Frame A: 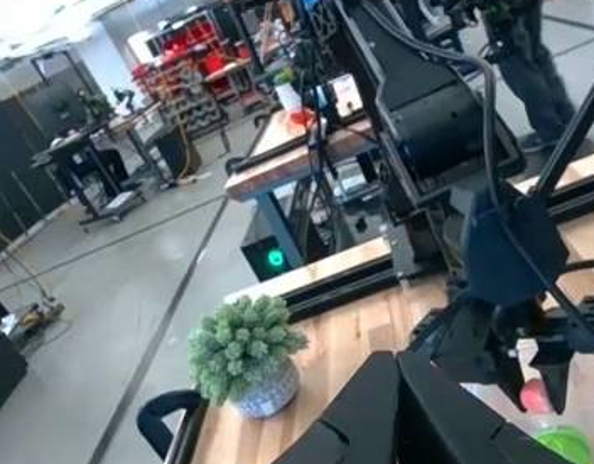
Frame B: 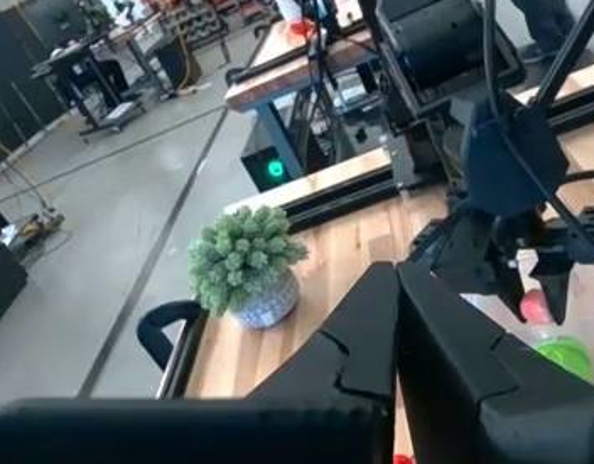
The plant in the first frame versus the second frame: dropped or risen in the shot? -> dropped
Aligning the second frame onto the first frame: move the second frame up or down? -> down
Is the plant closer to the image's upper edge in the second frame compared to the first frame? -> yes
